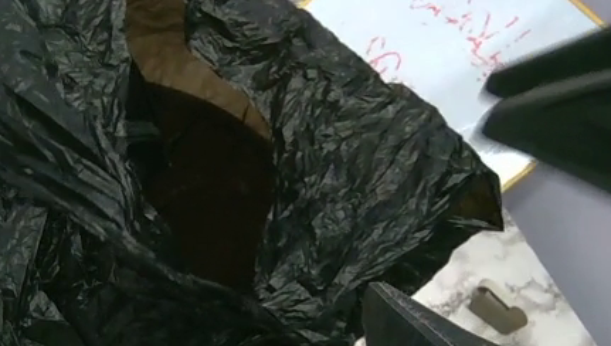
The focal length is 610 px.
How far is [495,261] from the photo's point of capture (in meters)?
0.827

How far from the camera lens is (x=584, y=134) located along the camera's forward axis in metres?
0.239

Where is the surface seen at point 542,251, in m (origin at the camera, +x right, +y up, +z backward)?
(0.328, -0.113, -0.917)

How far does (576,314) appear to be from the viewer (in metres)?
0.879

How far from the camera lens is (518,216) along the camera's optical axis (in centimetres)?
93.7

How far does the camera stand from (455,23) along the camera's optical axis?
31.31 inches

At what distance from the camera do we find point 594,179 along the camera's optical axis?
0.796ft

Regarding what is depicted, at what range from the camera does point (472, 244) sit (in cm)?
82.5

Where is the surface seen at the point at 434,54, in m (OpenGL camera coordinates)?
(0.152, 0.142, -0.793)

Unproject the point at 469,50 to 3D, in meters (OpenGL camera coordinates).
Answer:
(0.192, 0.145, -0.786)

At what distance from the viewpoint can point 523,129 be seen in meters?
0.247

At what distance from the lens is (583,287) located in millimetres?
880

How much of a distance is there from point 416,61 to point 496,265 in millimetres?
280
